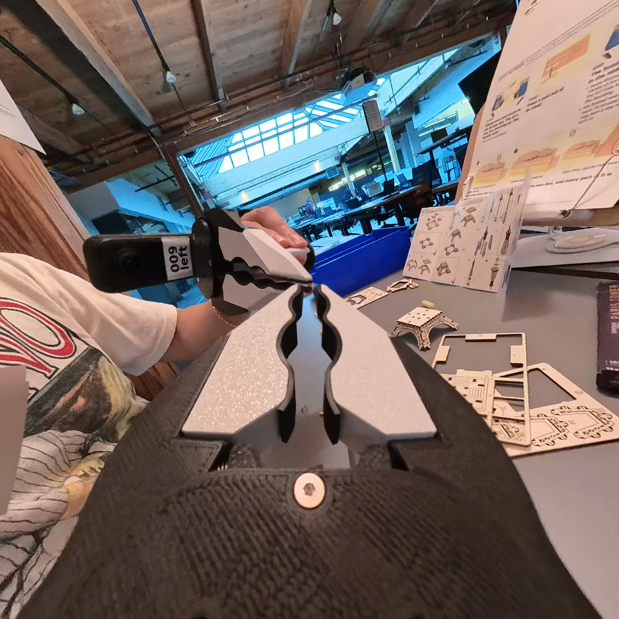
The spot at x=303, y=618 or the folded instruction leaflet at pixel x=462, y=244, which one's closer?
The spot at x=303, y=618.
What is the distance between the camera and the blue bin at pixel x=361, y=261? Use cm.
67.6 centimeters.
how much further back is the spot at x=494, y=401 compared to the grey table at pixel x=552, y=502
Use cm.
7.6 centimeters.
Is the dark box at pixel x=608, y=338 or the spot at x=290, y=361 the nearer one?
The dark box at pixel x=608, y=338.
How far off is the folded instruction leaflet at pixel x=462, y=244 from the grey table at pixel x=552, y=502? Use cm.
42.9 centimeters.
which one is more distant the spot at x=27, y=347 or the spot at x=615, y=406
The spot at x=27, y=347.
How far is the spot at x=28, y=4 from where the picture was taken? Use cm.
223.5 centimeters.
